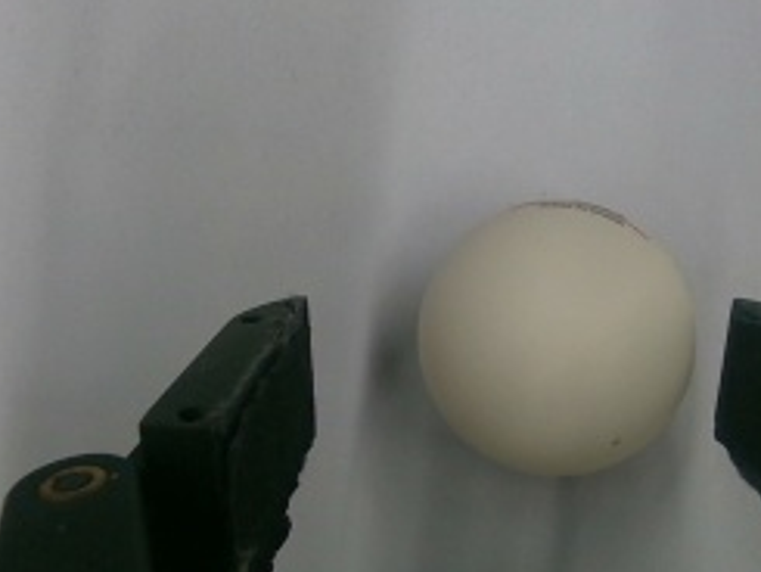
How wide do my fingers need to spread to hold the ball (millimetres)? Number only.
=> 36
